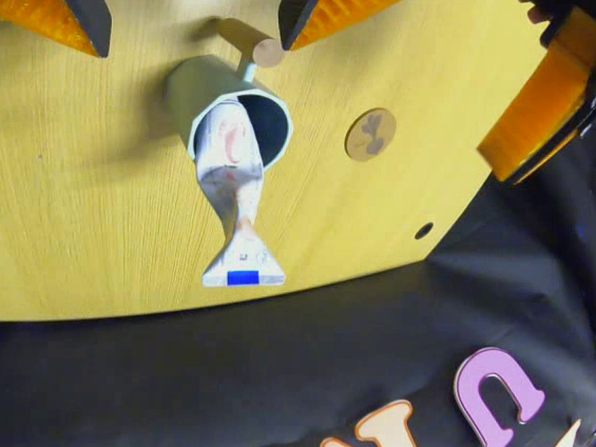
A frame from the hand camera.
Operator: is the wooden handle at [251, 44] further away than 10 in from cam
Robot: No.
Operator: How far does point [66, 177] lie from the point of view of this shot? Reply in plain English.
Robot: Measured from the camera, point [66, 177] is 11.0 in away.
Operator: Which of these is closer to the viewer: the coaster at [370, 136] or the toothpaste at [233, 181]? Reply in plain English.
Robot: The coaster at [370, 136] and the toothpaste at [233, 181] differ in depth, and the closer of them is the toothpaste.
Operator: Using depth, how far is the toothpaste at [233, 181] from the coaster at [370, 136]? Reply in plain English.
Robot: A straight line from the toothpaste at [233, 181] to the coaster at [370, 136] would be 10.9 in long.
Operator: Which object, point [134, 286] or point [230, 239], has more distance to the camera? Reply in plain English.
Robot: From the camera's viewpoint, the farther of point [134, 286] and point [230, 239] is point [134, 286].
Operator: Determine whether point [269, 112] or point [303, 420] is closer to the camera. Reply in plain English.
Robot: Between point [269, 112] and point [303, 420], the lens is nearest to point [269, 112].
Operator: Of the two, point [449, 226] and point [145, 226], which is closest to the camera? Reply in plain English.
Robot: In the depth comparison of point [449, 226] and point [145, 226], the closer one is point [145, 226].
